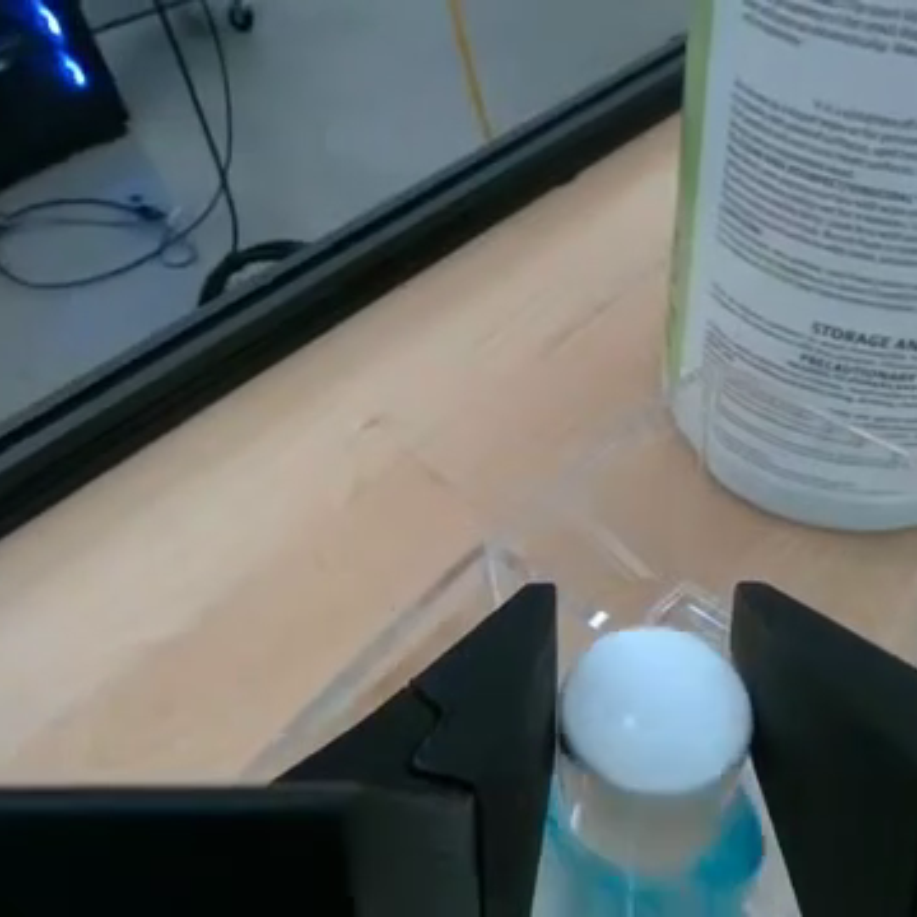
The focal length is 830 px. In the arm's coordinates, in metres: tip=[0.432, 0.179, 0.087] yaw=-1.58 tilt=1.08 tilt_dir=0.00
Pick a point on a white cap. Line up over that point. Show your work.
White cap: pixel (655, 701)
Where the gripper would land: (617, 833)
Offset right in the picture ≈ 0.001 m
Offset up in the picture ≈ -0.017 m (measured parallel to the ground, though from here the point appears above the landing spot)
Picture right, in the arm's axes = (cos(yaw), sin(yaw)) = (cos(-1.58), sin(-1.58)) = (-0.009, -1.000)
Picture up, in the arm's axes = (-sin(yaw), cos(yaw)) = (1.000, -0.009)
Move = offset right * picture right + offset up * picture up = 0.001 * (-0.009, -1.000) + (-0.017) * (1.000, -0.009) = (-0.017, -0.001) m
New position = tip + move = (0.432, 0.179) + (-0.017, -0.001) = (0.415, 0.178) m
Length of the move = sqrt((-0.017)^2 + (-0.001)^2) = 0.017 m
Lined up before the move (within 0.02 m)? 0.017 < 0.02, so yes
